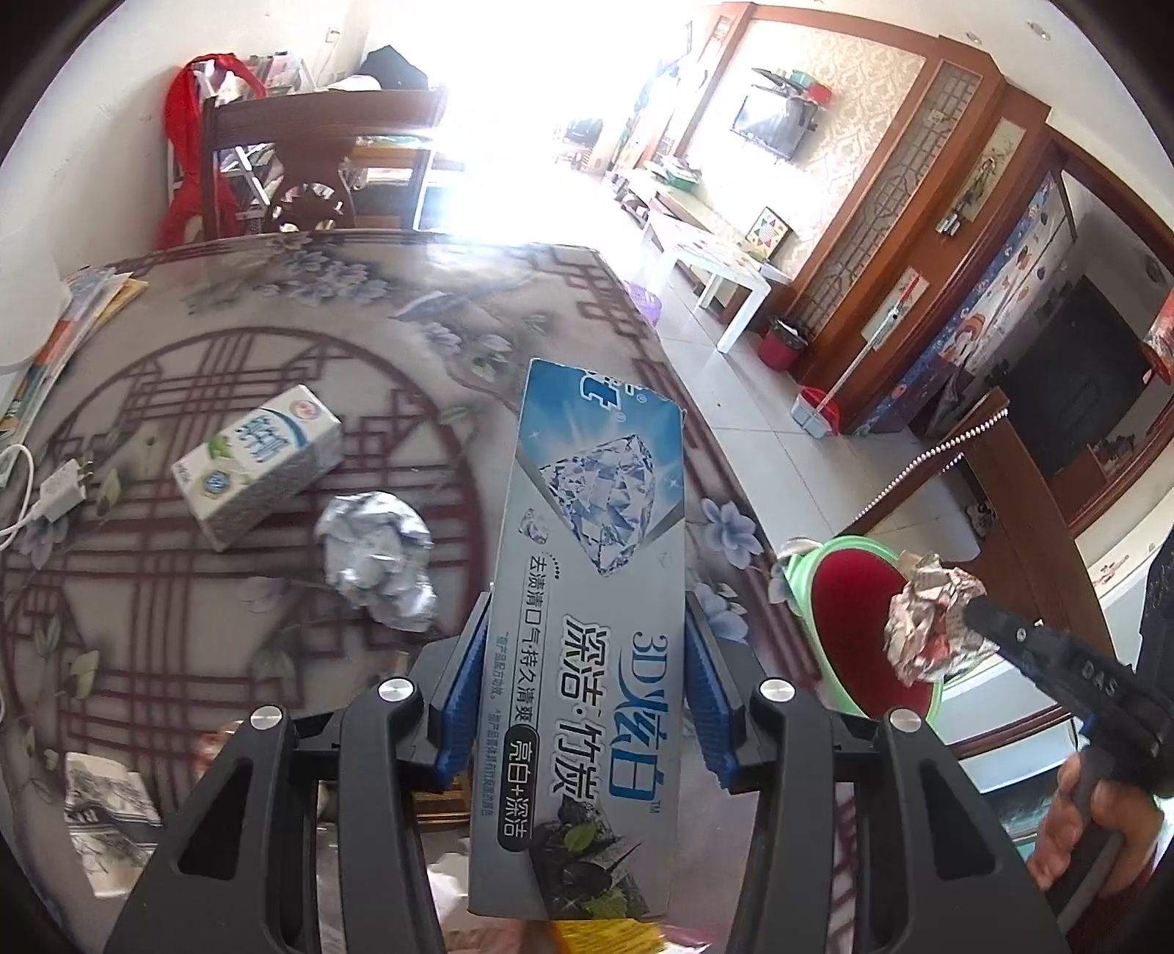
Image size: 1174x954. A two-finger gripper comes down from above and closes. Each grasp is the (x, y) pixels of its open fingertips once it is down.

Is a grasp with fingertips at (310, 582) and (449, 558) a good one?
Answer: Yes

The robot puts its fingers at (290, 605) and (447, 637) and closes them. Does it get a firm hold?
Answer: No

